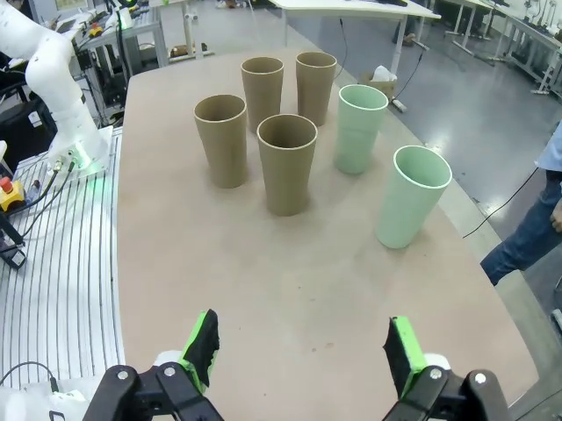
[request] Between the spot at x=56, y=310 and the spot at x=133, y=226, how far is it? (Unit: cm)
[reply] 30.3
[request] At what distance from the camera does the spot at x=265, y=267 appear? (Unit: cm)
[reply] 48.3
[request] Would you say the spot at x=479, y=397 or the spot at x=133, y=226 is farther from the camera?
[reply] spot at x=133, y=226
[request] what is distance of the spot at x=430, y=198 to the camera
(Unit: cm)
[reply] 38.9
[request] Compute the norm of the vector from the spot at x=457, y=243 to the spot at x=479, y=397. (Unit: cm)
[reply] 51.9
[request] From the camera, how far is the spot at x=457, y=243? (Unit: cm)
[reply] 51.1
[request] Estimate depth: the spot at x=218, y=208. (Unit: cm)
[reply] 55.7
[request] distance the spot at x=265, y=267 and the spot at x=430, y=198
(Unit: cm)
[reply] 26.5
